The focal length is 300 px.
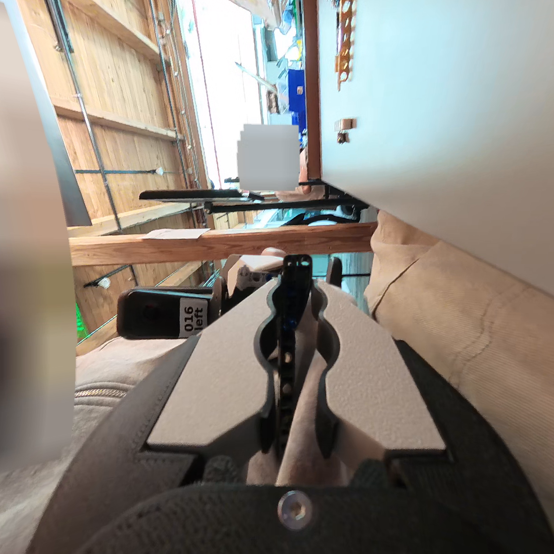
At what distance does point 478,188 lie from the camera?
0.206 feet

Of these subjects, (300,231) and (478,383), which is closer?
(478,383)

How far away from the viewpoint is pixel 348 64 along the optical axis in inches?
9.75

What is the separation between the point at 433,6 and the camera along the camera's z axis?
86mm

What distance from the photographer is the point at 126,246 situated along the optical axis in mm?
2159

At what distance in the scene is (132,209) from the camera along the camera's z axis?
15.751 ft

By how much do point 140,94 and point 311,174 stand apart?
5.735 m

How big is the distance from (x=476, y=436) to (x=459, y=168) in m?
0.062

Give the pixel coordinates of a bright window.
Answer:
(228, 68)

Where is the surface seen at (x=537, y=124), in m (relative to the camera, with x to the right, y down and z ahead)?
(0.041, -0.024, 0.046)

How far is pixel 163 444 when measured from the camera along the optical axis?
62 millimetres

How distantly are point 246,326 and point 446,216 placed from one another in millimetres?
67

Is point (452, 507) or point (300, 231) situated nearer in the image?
point (452, 507)

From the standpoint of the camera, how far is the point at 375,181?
16.1 centimetres

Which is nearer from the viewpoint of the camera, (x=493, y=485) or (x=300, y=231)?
(x=493, y=485)

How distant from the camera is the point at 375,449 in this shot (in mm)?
59

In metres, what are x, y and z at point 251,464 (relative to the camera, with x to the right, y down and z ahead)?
(-0.012, 0.088, 0.132)

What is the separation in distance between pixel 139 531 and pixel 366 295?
0.748ft
